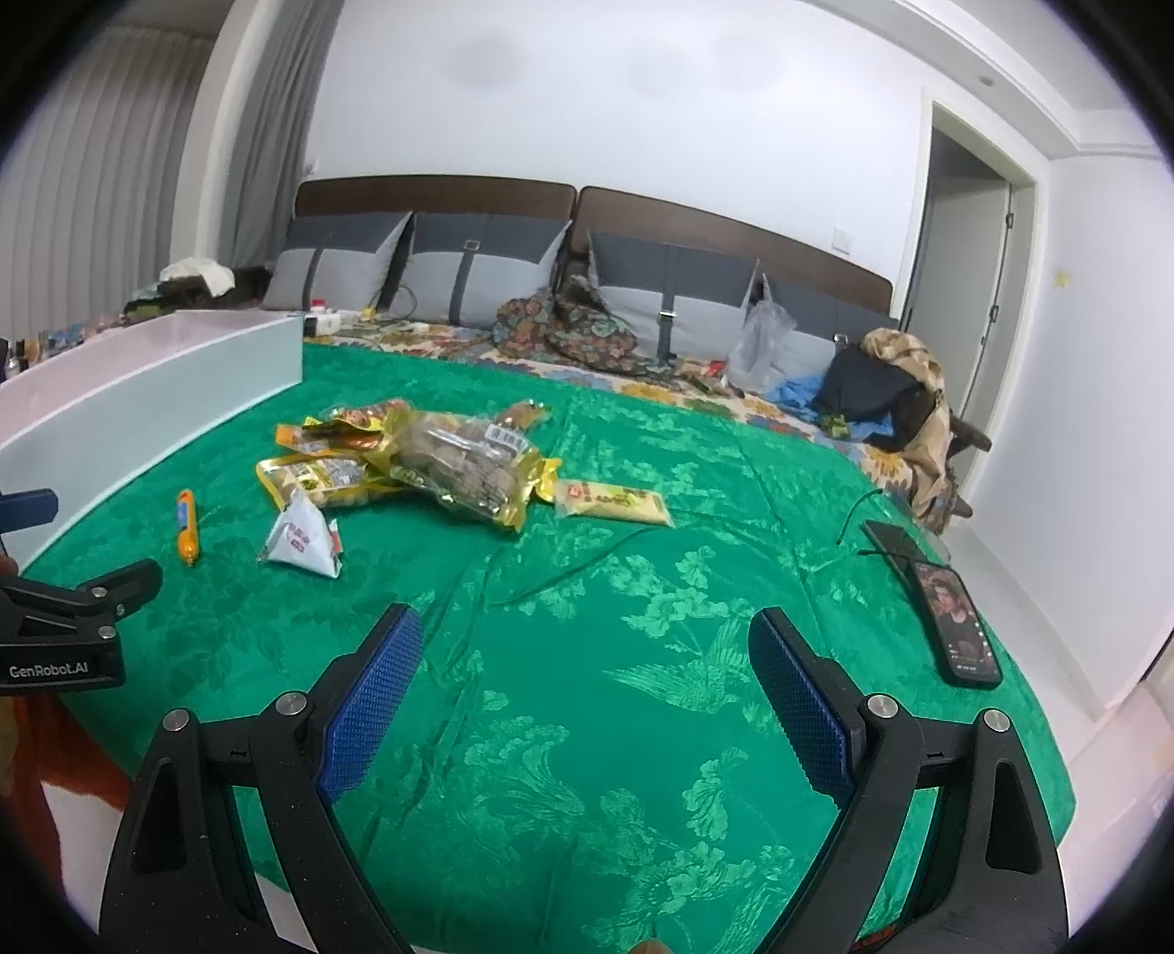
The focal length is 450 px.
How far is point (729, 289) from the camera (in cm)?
135.4
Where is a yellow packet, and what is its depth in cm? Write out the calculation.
Location: (577, 498)
Edge pixels: (554, 497), (666, 507)
Apparent size = √((666 - 554)² + (507 - 497)²) = 112 px
Real size ≈ 9.9 cm
Distance from the camera = focal length · real size / apparent size = 450 · 9.9 / 112 = 39.8 cm
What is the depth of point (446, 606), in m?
0.259
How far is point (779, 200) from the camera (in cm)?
134.9
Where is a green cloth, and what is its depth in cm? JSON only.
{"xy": [585, 776], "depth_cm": 17.8}
